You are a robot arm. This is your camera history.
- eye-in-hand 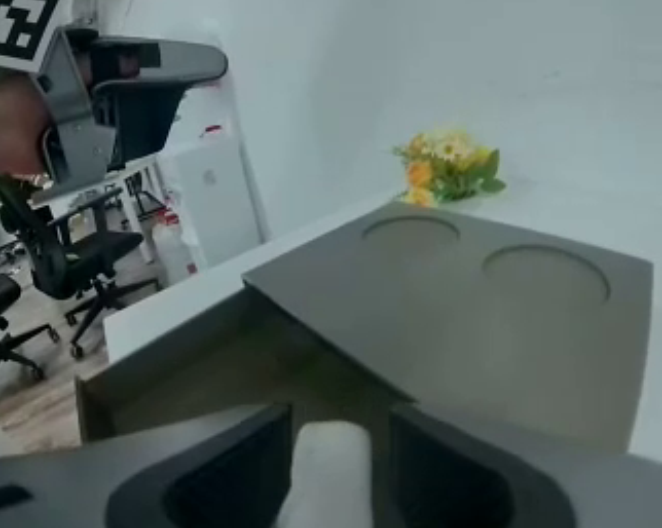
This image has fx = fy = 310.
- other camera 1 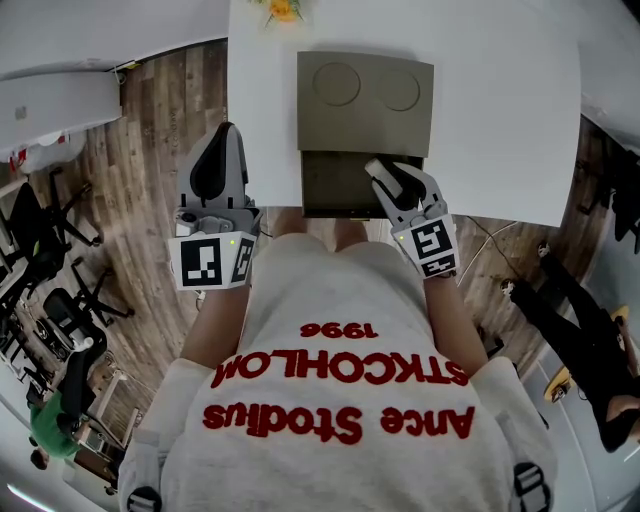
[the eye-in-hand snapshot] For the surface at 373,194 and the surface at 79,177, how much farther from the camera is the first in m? 0.559
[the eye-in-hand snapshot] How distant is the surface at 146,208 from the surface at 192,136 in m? 2.491
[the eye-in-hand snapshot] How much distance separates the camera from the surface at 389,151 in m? 0.643
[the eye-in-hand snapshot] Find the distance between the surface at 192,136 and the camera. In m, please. 1.123
